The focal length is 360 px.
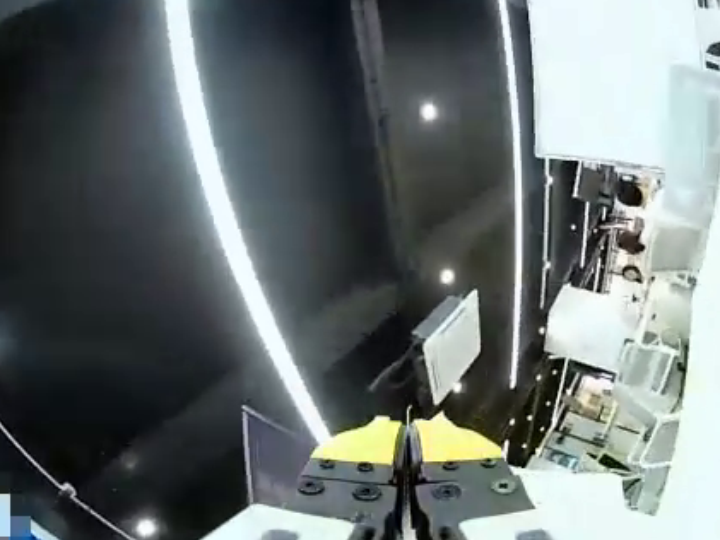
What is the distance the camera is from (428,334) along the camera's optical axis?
3.19 metres

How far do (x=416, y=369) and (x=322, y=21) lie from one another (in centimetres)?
316.8

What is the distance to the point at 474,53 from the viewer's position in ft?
10.52

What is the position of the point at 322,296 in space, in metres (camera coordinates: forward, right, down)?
(2.752, -0.290, 0.203)

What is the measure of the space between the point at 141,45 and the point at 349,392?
3.11 metres

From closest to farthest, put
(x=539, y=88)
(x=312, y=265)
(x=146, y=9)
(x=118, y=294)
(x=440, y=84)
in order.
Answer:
(x=539, y=88), (x=146, y=9), (x=118, y=294), (x=312, y=265), (x=440, y=84)

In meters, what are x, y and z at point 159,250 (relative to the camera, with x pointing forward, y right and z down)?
(1.987, -1.247, -0.112)

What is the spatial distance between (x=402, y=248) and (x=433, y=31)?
2.10 m

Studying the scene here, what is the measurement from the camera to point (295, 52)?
2066 millimetres

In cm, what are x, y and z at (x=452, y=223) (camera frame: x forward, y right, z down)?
(359.9, 94.4, -48.5)

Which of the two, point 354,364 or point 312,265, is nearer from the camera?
point 312,265

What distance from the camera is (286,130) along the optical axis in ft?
7.30

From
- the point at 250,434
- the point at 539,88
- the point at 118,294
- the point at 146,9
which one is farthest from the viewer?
the point at 118,294

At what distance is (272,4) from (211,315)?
209.0cm

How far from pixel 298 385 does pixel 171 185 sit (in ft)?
4.82

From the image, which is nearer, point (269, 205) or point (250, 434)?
point (250, 434)

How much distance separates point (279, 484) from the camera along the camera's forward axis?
29.39 inches

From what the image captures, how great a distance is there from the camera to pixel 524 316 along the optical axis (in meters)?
5.14

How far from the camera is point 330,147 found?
8.187 feet

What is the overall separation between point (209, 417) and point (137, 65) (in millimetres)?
2373

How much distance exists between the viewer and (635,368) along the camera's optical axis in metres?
2.48

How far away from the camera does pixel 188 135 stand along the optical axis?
144.2cm

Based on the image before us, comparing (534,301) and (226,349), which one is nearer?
(226,349)
